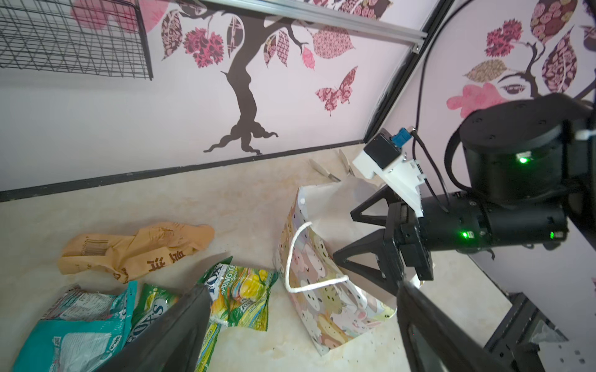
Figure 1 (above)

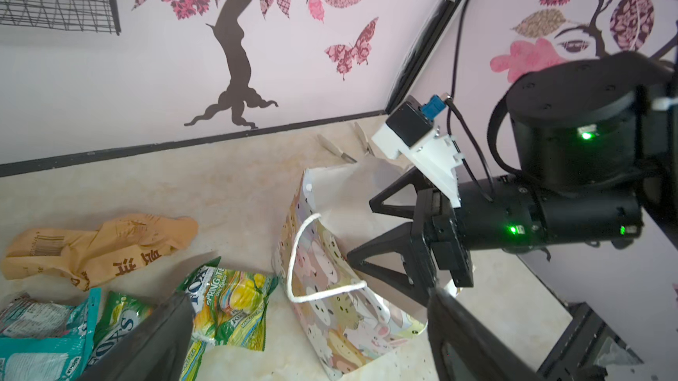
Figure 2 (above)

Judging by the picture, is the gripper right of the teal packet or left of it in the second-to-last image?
right
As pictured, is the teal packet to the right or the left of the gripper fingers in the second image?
left
